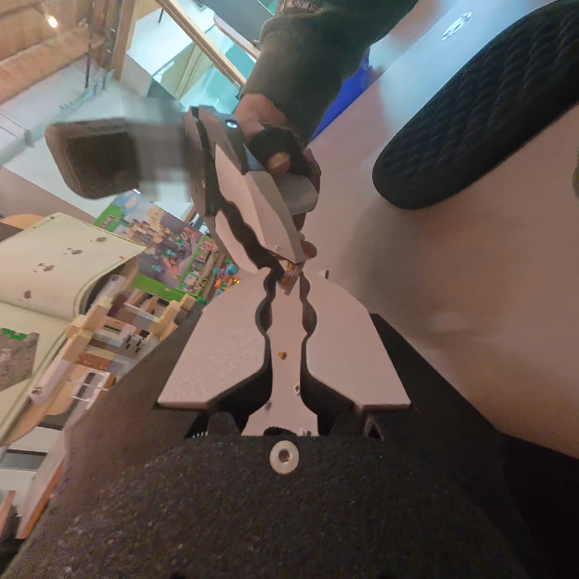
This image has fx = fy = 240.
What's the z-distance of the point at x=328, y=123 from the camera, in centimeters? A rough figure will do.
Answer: Approximately 53 cm.
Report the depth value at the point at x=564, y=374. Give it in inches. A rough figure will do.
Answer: Approximately 4 in.
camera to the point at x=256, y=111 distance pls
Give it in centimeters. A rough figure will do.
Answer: Approximately 19 cm.
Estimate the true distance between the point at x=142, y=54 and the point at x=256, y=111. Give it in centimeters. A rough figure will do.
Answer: Approximately 692 cm.
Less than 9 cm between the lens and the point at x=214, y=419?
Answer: Yes.
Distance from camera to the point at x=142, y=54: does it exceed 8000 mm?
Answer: No.
